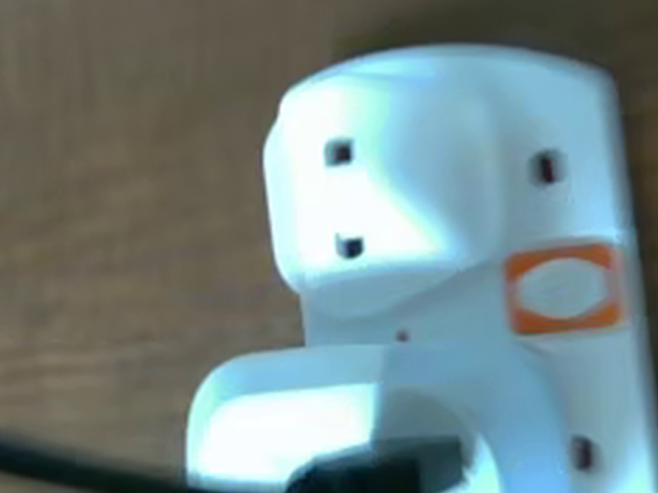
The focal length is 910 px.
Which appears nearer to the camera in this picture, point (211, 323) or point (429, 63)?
point (429, 63)

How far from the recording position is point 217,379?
0.161 m

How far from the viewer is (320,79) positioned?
0.188 metres

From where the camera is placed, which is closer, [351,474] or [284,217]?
[351,474]

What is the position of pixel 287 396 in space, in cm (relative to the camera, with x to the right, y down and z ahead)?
(-0.7, 2.5, 15.0)

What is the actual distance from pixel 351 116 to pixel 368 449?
7.3cm

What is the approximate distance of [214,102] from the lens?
227 mm

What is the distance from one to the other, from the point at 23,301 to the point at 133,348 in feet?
0.116

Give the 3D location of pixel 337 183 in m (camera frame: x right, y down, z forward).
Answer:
(0.002, -0.012, 0.182)

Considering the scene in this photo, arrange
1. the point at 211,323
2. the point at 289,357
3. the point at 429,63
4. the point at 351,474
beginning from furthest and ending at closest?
the point at 211,323 > the point at 429,63 > the point at 289,357 > the point at 351,474

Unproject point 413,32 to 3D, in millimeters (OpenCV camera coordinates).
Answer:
(19, -49, 211)

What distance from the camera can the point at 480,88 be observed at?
17.6 centimetres

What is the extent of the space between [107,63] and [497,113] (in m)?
0.111

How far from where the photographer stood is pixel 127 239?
23.2 cm

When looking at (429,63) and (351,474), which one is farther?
(429,63)

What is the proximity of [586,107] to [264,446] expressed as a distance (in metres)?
0.088

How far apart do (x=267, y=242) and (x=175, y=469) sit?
61 millimetres

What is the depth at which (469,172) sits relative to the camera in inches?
6.86

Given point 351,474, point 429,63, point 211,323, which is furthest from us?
point 211,323

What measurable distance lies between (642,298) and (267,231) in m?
0.087

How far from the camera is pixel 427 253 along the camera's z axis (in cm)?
17.5

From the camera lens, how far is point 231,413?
15.4 cm

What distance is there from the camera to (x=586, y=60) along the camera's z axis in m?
0.198
